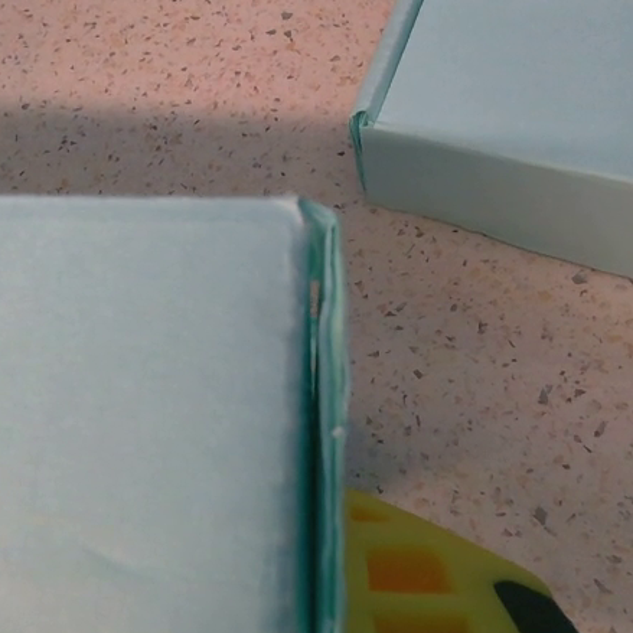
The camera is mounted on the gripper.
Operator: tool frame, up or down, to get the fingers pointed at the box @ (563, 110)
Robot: up
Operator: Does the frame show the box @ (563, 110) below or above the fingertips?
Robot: above
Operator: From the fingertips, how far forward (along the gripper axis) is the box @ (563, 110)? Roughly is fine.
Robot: 8 centimetres
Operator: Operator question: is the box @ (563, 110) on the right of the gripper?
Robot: yes
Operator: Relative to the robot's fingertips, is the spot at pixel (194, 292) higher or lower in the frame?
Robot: higher
